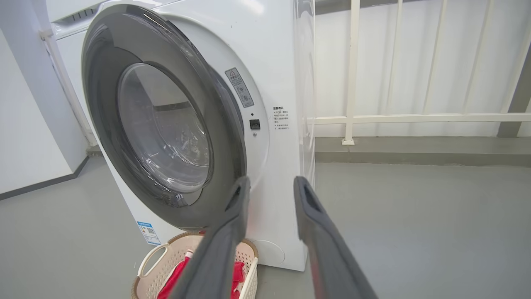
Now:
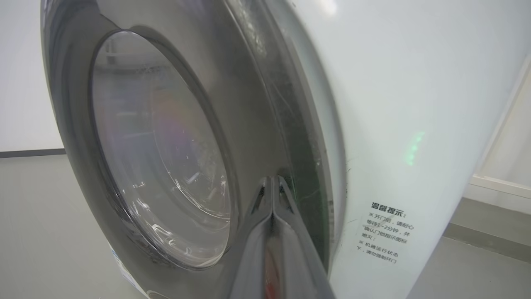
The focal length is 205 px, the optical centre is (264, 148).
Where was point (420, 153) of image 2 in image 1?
[279, 85]
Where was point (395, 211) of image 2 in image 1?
[280, 107]
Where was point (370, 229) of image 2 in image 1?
[276, 118]
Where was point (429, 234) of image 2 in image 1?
[291, 111]
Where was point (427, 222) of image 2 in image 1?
[289, 107]
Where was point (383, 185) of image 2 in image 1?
[274, 100]
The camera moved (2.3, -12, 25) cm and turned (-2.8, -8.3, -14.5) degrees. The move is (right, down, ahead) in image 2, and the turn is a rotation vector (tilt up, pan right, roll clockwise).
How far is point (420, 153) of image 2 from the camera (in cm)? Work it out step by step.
Match in image 1: (279, 85)
Lens distortion: small
With the camera's turn undone = (279, 85) rotated by (2.8, 8.3, 14.5) degrees = (327, 82)
Disparity in x = 327 - 420 = -93 px
Pixels from centre = 327 - 264 = 63 px
Depth = (focal length × move right - pixels from centre × move ahead) / disparity = (205 × 2.3 - 63 × 25) / (-93) = (471.5 - 1575) / (-93) = -1103.5 / (-93) = 11.9 cm
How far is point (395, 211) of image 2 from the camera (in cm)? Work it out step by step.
Match in image 1: (280, 107)
Lens distortion: small
With the camera's turn undone = (280, 107) rotated by (2.8, 8.3, 14.5) degrees = (322, 105)
Disparity in y = 105 - 211 = -106 px
Pixels from centre = 105 - 148 = -43 px
Depth = (focal length × move down - pixels from centre × move ahead) / disparity = (205 × (-12) - (-43) × 25) / (-106) = (-2460 - (-1075)) / (-106) = -1385 / (-106) = 13.1 cm
